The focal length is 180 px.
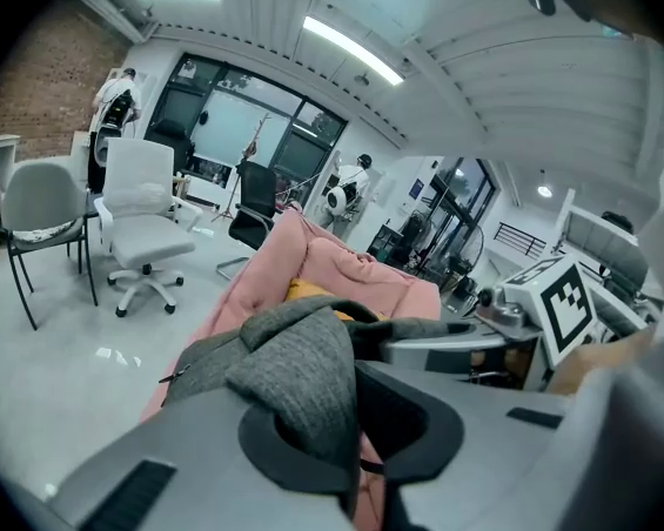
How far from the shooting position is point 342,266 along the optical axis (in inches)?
22.68

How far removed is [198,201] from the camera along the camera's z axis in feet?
9.430

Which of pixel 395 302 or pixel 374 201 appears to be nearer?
pixel 395 302

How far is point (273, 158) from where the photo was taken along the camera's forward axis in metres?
3.128

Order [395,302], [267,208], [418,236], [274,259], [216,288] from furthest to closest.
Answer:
[418,236]
[267,208]
[216,288]
[395,302]
[274,259]

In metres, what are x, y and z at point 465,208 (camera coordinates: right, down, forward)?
(4.582, -2.031, 5.048)

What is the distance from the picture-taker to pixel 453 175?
4.349 m

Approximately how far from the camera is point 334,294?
569 mm

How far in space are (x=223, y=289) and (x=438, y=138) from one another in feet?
12.522

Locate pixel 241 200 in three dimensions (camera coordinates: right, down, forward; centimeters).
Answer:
(-70.4, -50.7, 127.7)

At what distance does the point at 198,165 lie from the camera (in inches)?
109.32

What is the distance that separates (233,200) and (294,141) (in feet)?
5.395

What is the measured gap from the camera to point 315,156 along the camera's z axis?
333.9 centimetres

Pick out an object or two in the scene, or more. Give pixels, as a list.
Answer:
- white office chair [142, 207]

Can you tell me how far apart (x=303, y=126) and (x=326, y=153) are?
70.0 cm

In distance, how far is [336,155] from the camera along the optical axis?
2.872 meters

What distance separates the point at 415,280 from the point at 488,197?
7714 mm

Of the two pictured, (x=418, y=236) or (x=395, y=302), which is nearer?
(x=395, y=302)
